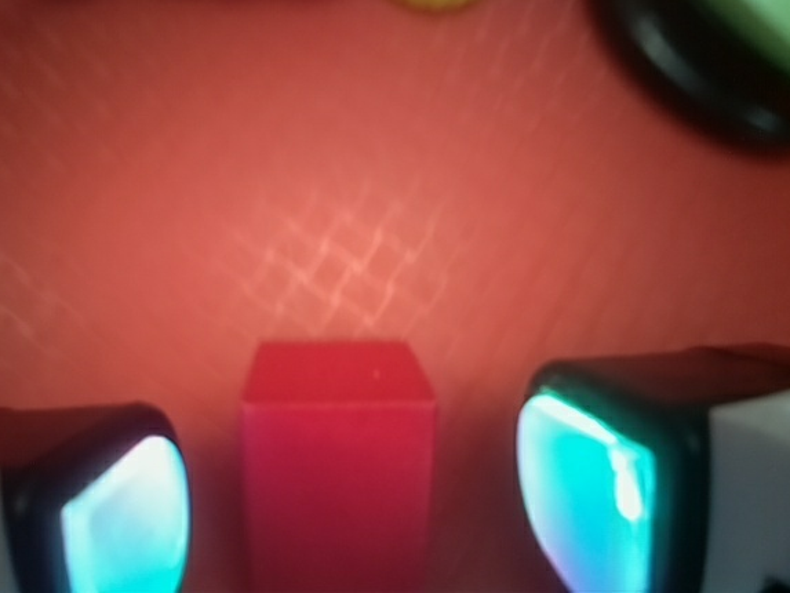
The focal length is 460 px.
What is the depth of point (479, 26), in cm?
11.6
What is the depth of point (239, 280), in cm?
9.6
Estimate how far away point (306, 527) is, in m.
0.067
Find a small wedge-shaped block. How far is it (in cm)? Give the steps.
Location: (338, 464)
Edges: (241, 466), (432, 466)
Span in pixels = 432 - 241 = 191 px
Real span ≈ 2.8 cm
Distance from the camera = focal length · real span / span in pixels = 460 · 2.8 / 191 = 6.7 cm
